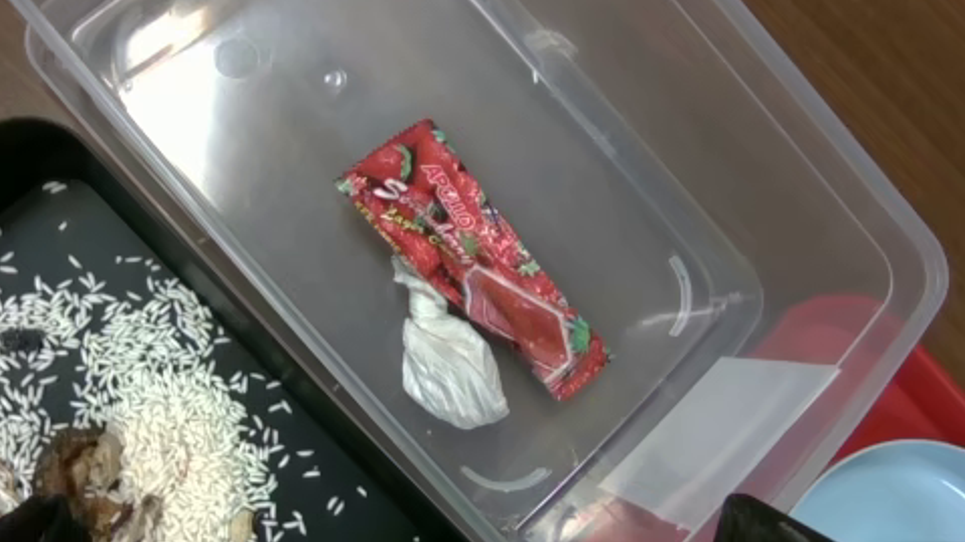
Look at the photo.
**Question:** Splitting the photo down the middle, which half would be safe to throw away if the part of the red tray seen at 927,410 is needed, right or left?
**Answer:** left

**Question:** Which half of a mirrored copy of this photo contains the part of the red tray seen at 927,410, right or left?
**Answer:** left

